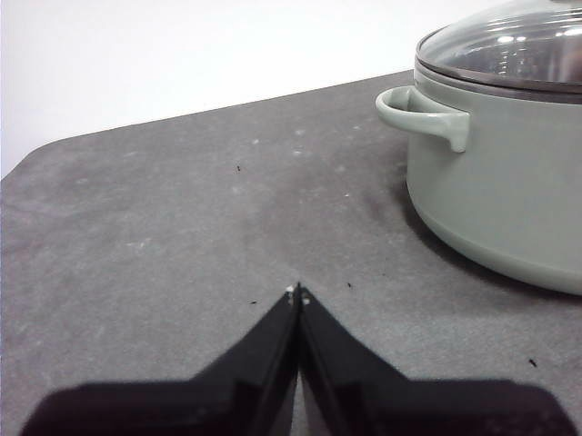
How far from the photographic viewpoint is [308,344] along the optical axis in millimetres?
98

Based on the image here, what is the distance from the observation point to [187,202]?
0.459 m

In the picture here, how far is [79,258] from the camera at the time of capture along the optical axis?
0.391 meters

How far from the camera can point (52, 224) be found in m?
0.458

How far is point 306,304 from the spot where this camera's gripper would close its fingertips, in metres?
0.017

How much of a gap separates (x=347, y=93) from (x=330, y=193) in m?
0.341

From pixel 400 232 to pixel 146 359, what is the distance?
0.222 m

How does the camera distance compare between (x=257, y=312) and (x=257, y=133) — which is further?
(x=257, y=133)

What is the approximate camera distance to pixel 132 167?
569 millimetres

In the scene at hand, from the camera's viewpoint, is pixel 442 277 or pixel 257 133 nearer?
pixel 442 277

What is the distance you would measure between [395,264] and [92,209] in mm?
350

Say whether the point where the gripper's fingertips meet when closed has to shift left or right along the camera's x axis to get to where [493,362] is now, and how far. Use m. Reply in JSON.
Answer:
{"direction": "right", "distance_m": 0.112}

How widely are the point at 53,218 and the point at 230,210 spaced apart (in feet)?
0.693

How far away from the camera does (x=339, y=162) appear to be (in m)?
0.492

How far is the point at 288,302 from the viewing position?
0.383 feet

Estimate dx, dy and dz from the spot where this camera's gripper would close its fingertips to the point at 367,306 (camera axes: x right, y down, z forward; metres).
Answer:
(0.049, 0.035, 0.155)

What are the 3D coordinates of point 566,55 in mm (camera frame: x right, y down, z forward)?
(228, -138, 350)

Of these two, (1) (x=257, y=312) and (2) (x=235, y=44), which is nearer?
(1) (x=257, y=312)

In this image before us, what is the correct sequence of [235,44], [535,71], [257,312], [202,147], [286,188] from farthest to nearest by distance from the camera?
[235,44] → [202,147] → [286,188] → [535,71] → [257,312]

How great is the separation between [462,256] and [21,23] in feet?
2.334

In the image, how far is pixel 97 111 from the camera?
714 mm

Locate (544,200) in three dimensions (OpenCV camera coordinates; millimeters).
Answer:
(135, -10, 227)

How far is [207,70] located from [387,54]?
1.081 feet

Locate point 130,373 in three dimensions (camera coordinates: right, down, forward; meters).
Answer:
(-0.108, 0.101, 0.268)

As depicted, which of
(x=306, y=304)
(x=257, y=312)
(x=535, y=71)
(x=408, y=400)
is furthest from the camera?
(x=535, y=71)

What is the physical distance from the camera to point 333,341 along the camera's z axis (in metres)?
0.094

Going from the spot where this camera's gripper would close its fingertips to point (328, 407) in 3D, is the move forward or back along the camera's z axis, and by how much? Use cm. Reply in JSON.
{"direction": "back", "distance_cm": 5.4}
